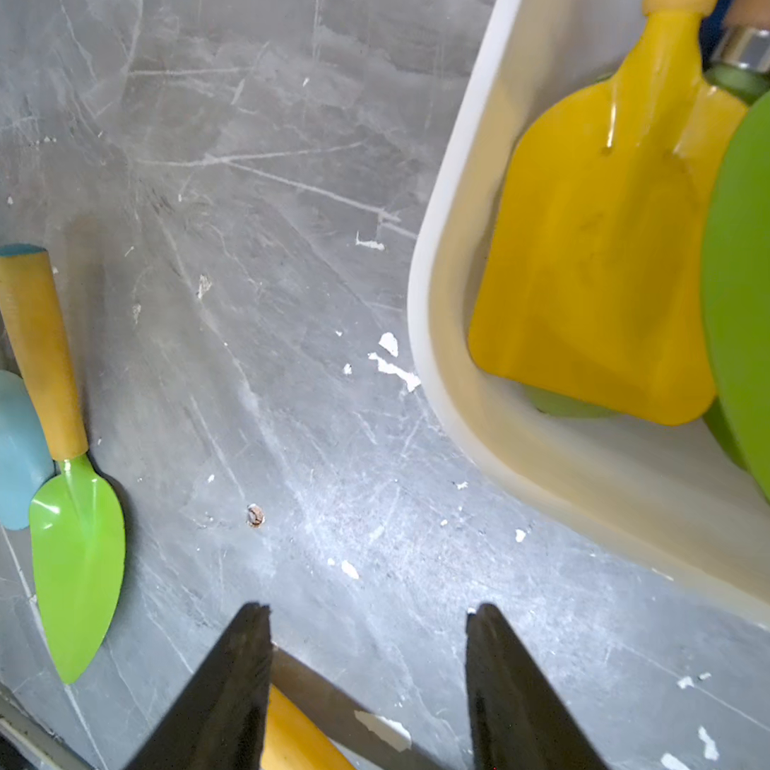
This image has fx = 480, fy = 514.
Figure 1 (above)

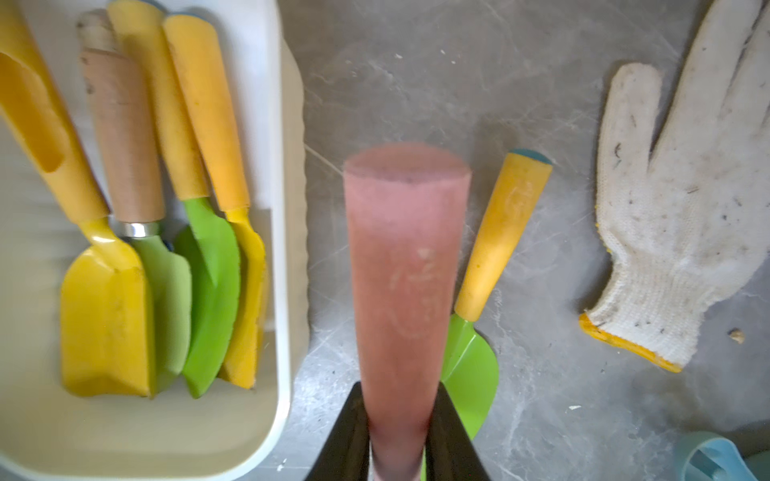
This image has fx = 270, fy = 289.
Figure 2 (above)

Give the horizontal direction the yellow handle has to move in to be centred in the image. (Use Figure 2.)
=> Left
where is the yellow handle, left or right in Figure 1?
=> Left
